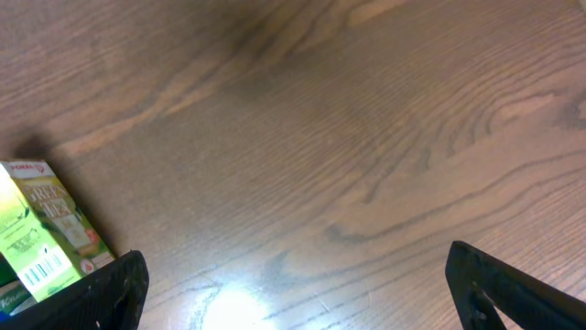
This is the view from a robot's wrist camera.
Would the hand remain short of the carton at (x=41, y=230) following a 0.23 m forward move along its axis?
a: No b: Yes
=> a
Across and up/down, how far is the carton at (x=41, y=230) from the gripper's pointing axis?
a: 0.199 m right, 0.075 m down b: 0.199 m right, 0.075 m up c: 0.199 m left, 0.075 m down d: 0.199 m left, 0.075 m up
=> c
